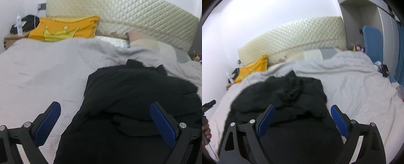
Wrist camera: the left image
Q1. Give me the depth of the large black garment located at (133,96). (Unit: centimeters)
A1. 23.6 cm

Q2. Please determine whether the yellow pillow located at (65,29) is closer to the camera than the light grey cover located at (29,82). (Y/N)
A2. N

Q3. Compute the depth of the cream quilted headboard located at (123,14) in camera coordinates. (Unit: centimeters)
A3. 79.7 cm

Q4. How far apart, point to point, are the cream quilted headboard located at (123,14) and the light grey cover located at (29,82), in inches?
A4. 35.7 in

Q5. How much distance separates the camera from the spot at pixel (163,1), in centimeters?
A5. 63.7 cm

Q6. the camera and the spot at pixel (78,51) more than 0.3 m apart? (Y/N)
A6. Y

